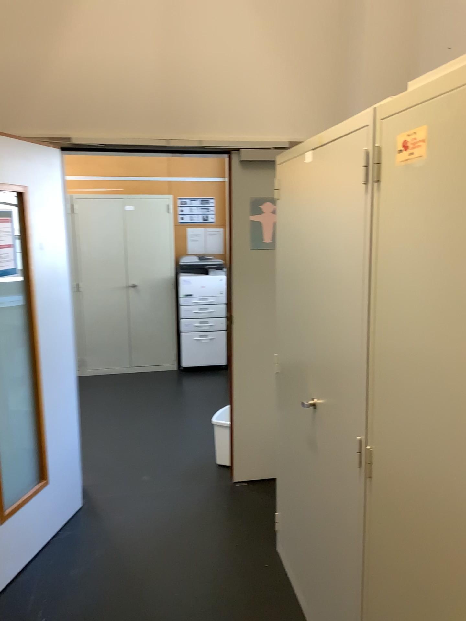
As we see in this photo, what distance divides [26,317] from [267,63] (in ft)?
6.15

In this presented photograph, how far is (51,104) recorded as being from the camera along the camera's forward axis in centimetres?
270

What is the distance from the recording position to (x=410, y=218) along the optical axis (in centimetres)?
114

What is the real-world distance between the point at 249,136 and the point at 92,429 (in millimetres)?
2517

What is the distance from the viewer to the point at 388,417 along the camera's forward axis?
1281 mm

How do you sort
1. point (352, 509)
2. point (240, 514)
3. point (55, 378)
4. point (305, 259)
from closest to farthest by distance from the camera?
point (352, 509), point (305, 259), point (55, 378), point (240, 514)

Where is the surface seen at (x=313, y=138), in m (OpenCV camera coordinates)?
(0.28, -0.56, 1.76)

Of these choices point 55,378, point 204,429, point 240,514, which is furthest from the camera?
point 204,429

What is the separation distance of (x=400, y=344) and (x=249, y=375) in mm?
1983

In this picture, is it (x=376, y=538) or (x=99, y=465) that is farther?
(x=99, y=465)

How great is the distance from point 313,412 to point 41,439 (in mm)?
1458

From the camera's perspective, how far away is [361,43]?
2.65 metres

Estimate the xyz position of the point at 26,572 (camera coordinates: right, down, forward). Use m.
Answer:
(-0.94, 1.24, 2.37)

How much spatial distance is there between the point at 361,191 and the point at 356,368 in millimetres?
493

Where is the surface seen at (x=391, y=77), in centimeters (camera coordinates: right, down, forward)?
(81, -115, 263)

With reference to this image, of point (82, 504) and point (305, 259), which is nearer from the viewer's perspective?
point (305, 259)

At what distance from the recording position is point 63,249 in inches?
107

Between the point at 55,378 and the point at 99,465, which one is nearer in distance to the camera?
the point at 55,378

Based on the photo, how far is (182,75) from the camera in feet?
9.19

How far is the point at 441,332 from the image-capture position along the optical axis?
1036 mm

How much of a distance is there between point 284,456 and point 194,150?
66.2 inches

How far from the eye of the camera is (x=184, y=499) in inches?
118

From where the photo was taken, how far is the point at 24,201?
2375 mm
